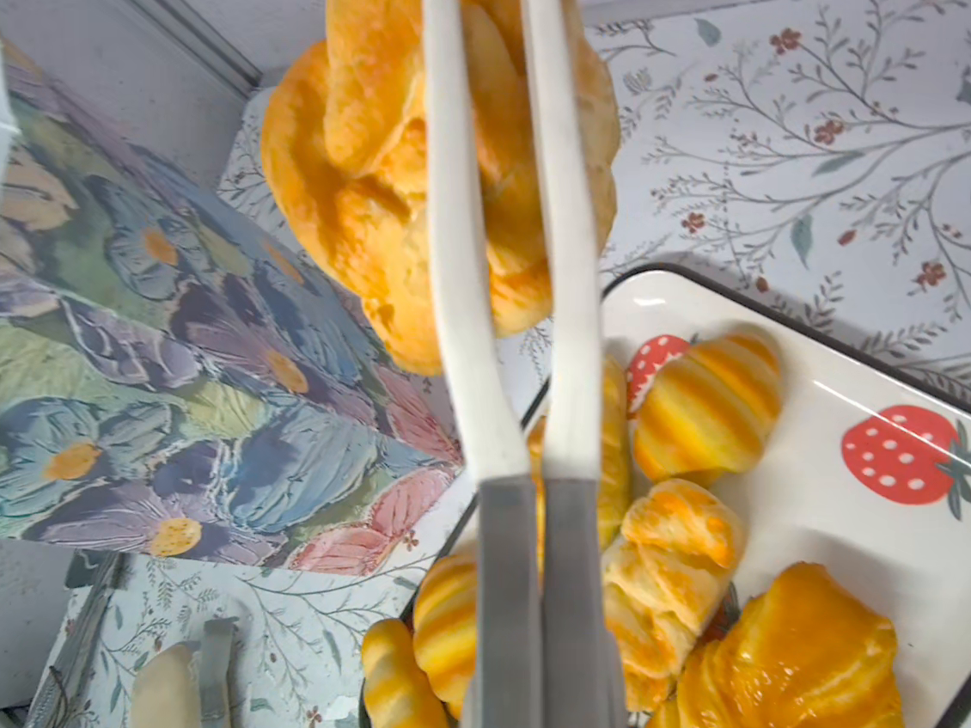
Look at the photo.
**Question:** Judging by the image, how wide do you think the croissant at (709,412) is?
**Answer:** That'd be about 8.1 centimetres.

**Question:** please estimate depth for the tray at (955,566)
**Answer:** Depth: 26.9 centimetres.

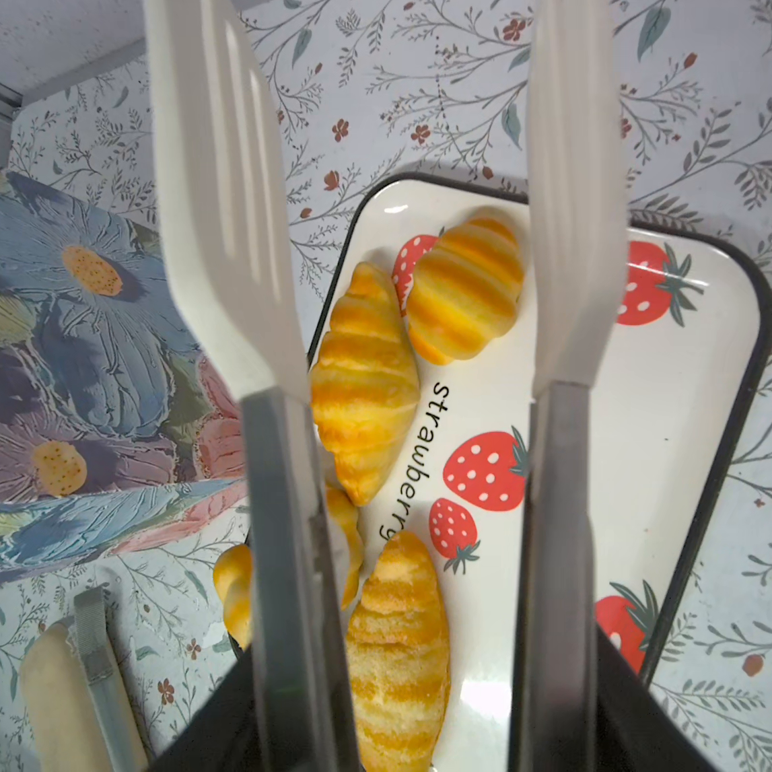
**Question:** Judging by the image, how wide do you think the smaller pastry at (461,305) is?
**Answer:** That'd be about 6.3 centimetres.

**Question:** please estimate depth for the striped golden croissant at (363,372)
**Answer:** Depth: 27.8 centimetres.

